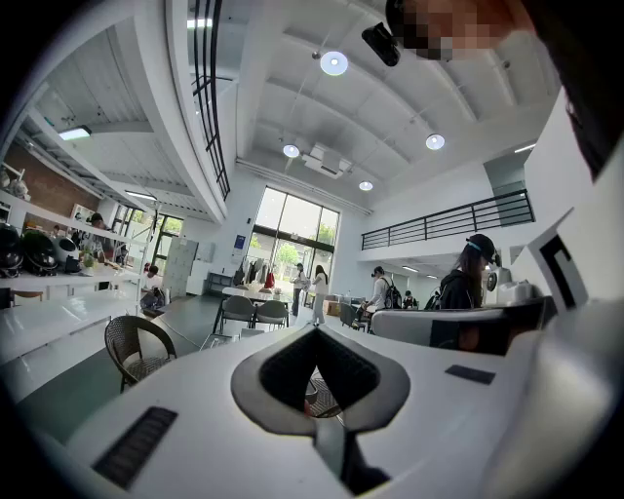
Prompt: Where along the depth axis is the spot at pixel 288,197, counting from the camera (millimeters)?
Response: 5900 millimeters.

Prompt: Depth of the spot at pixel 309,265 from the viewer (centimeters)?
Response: 586.2 centimeters.

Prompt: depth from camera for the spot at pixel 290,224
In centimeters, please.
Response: 577.0 centimeters.

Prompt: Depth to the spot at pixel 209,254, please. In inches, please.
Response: 165.2 inches.

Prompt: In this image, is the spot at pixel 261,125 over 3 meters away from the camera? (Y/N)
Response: Y.

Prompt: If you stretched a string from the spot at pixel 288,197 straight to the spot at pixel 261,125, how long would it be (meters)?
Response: 2.911 meters.

